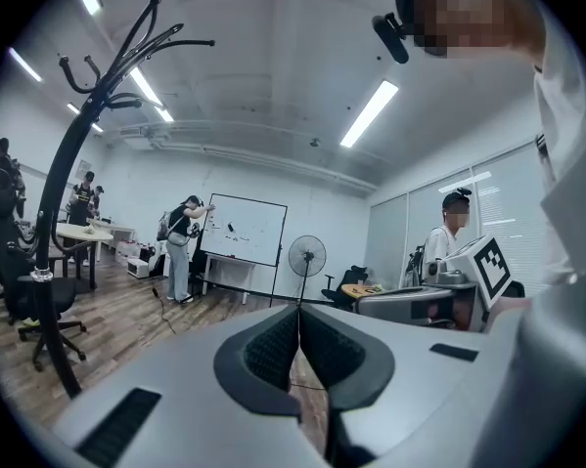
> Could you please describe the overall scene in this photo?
This is a wide, fisheye view of a bright room with white walls, a wood-look floor and long ceiling lights. Several people are around the room, including one standing beside a whiteboard, and there are tables, office chairs, a fan and a coat stand. The dark-tipped jaws of a gripper are in the foreground.
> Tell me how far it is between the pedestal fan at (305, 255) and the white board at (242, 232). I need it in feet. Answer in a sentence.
They're about 4.3 ft apart.
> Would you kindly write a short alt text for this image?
Fisheye view from a gripper-mounted camera of people in a bright indoor workspace.
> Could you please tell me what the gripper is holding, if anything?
The gripper does not appear to be holding anything.
